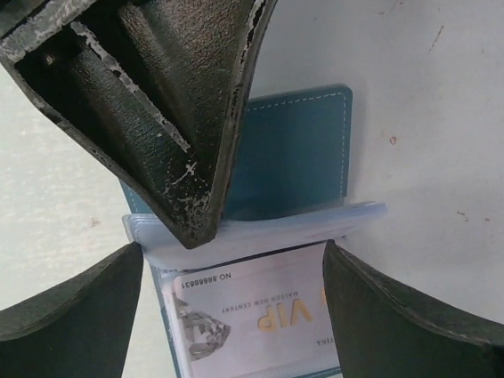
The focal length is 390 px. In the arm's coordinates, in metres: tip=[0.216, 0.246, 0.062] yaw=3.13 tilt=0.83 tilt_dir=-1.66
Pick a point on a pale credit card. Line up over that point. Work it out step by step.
Pale credit card: at (252, 313)
Where the gripper would land: (223, 235)
Gap right in the image ≈ 0.012 m
Gap up in the image ≈ -0.036 m
Image right, in the arm's axes = (cos(yaw), sin(yaw)) = (cos(3.13), sin(3.13)) = (-1.000, 0.012)
Image up, in the arm's axes = (-sin(yaw), cos(yaw)) = (-0.012, -1.000)
Move = gap right · image right + gap up · image up = 0.012 · (-1.000, 0.012) + (-0.036) · (-0.012, -1.000) = (-0.012, 0.036) m
Target = tip + move = (0.216, 0.246) + (-0.012, 0.036) = (0.204, 0.282) m
Length of the move = √((-0.012)² + 0.036²) = 0.038 m
Already lined up (within 0.02 m)? 0.038 ≥ 0.02, so no
